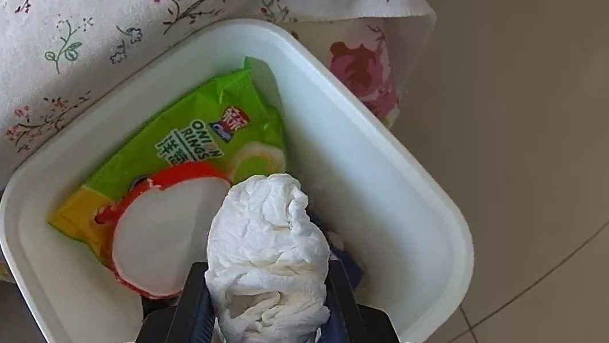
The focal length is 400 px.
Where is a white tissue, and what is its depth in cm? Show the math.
Location: (267, 255)
Endpoints: (205, 275), (325, 276)
Size in the image = √((325 − 205)² + (276 − 275)²) = 120 px
True size ≈ 3.3 cm
Distance = focal length × true size / size in the image = 400 × 3.3 / 120 = 11.0 cm
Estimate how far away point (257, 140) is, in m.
0.320
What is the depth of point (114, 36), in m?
0.206
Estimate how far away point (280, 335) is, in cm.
9.8
